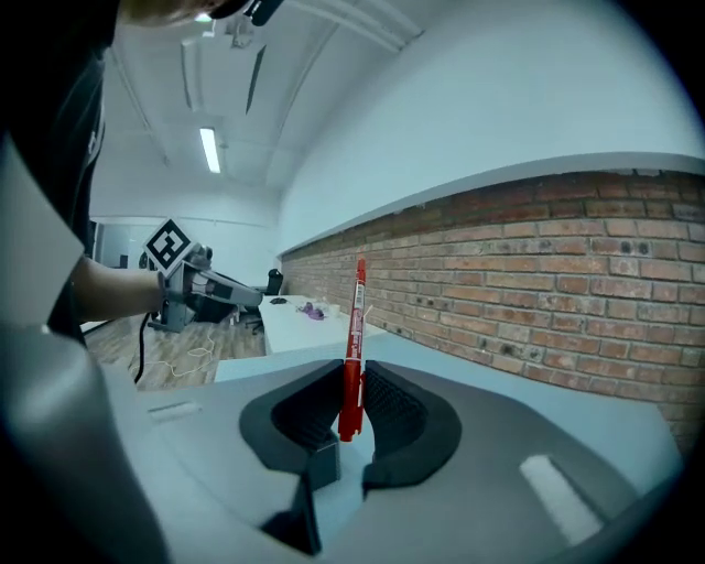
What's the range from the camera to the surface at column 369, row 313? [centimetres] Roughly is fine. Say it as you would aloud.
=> one hundred two centimetres
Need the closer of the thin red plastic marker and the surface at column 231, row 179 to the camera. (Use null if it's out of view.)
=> the thin red plastic marker
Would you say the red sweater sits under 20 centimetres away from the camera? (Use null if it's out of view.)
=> null
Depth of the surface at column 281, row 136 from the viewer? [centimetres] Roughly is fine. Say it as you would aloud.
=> one hundred eighty-three centimetres
